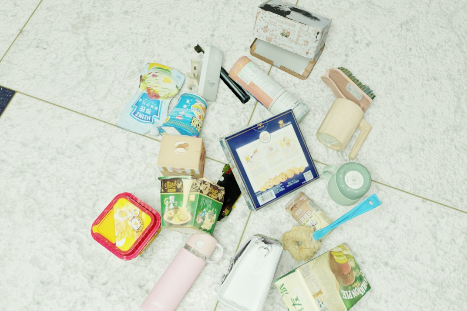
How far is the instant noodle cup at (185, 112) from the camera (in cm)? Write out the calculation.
Edge pixels: (158, 127), (201, 127)
Physical size parallel to the image plane ≈ 10.3 cm
Size in the image = 201 - 158 = 43 px
Focal length ≈ 400 px
Distance = focal length · physical size / size in the image = 400 · 10.3 / 43 = 95.8 cm
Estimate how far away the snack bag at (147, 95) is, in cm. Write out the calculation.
Edge pixels: (167, 66), (134, 132)
Physical size parallel to the image plane ≈ 18.6 cm
Size in the image = √((167 - 134)² + (132 - 66)²) = 74 px
Distance = focal length · physical size / size in the image = 400 · 18.6 / 74 = 100.5 cm
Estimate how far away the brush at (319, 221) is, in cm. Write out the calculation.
Edge pixels: (292, 257), (375, 194)
Physical size parallel to the image plane ≈ 22.0 cm
Size in the image = √((375 - 292)² + (257 - 194)²) = 104 px
Distance = focal length · physical size / size in the image = 400 · 22.0 / 104 = 84.6 cm
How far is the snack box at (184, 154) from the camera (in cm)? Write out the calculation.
Edge pixels: (158, 156), (205, 156)
Physical size parallel to the image plane ≈ 11.0 cm
Size in the image = 205 - 158 = 47 px
Distance = focal length · physical size / size in the image = 400 · 11.0 / 47 = 93.6 cm
